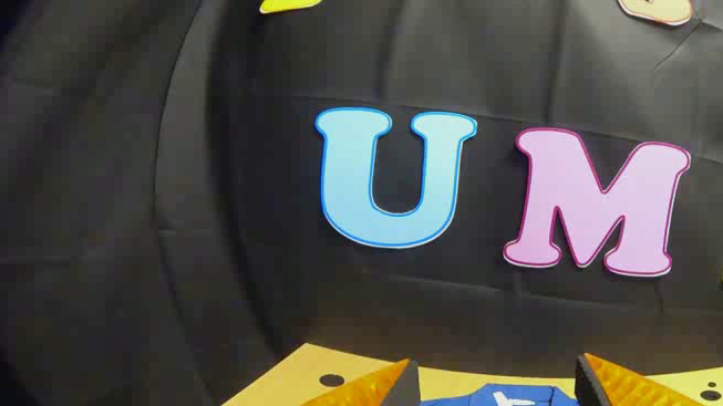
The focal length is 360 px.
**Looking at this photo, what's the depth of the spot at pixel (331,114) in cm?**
75.2 cm

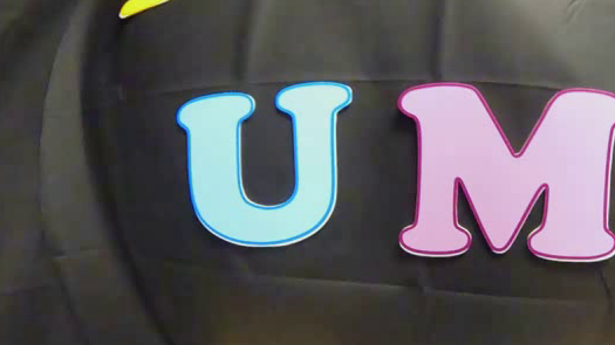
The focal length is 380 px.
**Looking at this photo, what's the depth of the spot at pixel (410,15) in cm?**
57.2 cm

